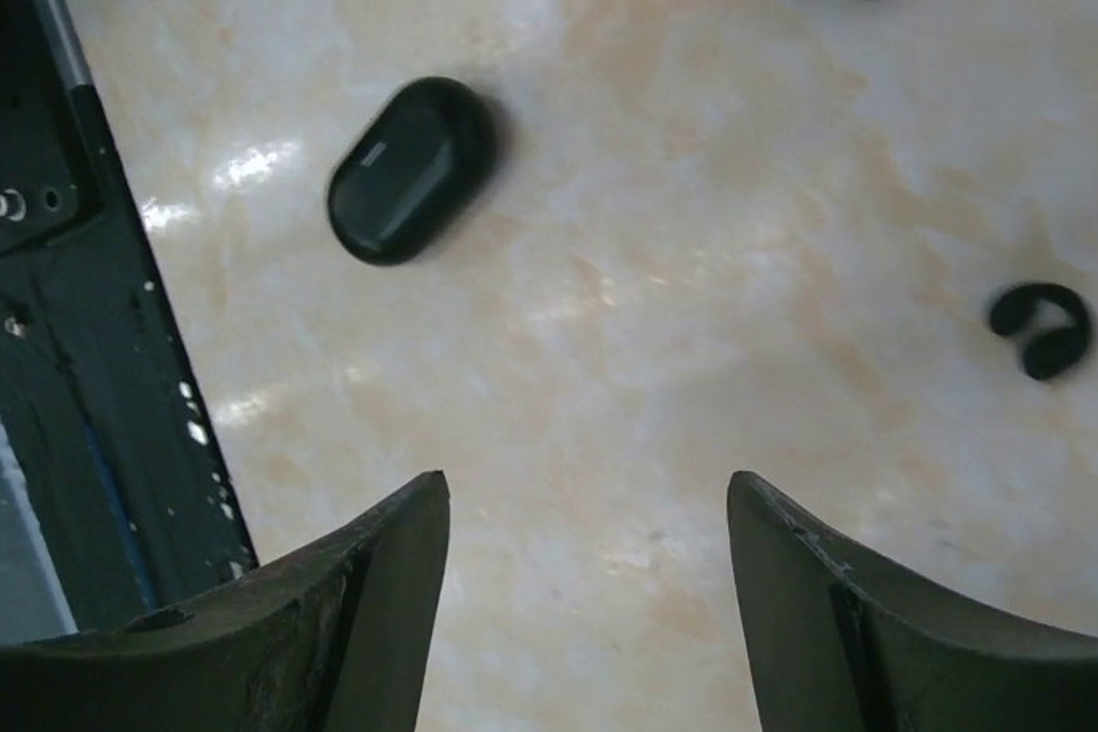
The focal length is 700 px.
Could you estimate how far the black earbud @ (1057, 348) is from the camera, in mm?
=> Looks like 178 mm.
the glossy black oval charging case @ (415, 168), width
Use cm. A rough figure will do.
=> I'd say 4 cm.
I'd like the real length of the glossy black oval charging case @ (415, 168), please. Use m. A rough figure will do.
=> About 0.06 m, I think.
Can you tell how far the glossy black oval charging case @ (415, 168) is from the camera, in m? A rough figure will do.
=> The glossy black oval charging case @ (415, 168) sits about 0.21 m away.
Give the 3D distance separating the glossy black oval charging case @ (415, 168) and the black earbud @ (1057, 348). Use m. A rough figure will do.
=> Approximately 0.19 m.
